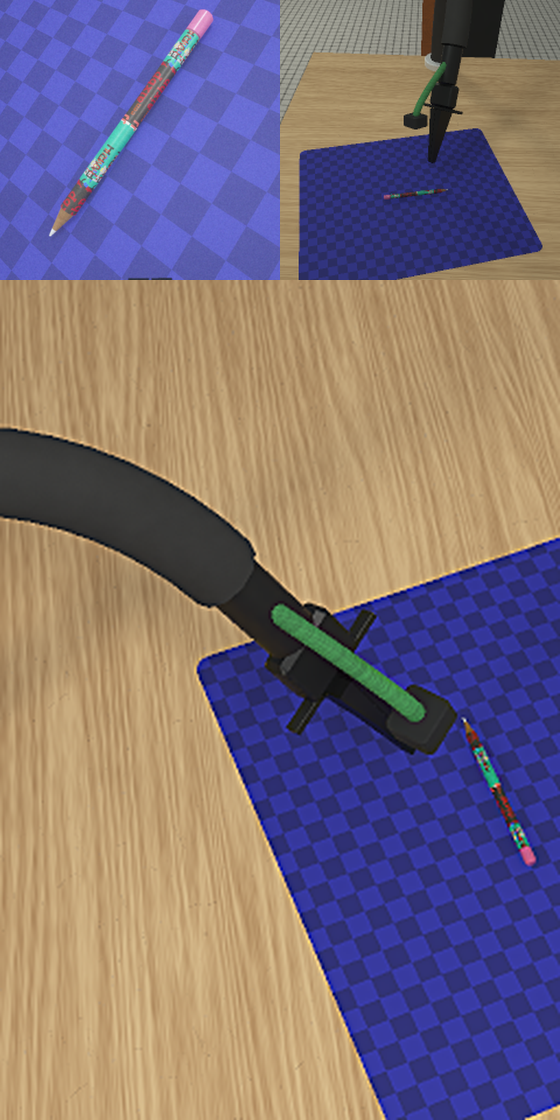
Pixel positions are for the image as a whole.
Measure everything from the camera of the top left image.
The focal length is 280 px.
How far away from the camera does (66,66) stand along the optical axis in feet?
0.558

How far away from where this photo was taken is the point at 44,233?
0.147 meters

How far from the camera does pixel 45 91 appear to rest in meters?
0.170

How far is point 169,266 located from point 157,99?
7.9 cm

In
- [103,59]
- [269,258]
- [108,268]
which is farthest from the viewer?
[103,59]

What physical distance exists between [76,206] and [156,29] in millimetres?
103

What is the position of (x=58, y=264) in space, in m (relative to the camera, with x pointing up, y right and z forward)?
(-0.061, -0.040, 0.140)

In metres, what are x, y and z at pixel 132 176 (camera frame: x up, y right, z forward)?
(-0.018, -0.004, 0.139)

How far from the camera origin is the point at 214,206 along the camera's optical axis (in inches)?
4.83

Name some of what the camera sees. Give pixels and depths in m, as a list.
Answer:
- pen (133, 118): 0.137 m

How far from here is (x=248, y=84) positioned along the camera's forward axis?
0.431ft

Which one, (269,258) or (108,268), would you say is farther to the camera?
(108,268)

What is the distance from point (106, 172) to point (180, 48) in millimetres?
72

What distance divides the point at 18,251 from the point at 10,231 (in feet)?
0.039

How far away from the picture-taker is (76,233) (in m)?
0.141

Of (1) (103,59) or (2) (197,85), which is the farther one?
(1) (103,59)

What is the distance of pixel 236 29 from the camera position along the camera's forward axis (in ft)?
0.461

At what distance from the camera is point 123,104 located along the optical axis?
151mm
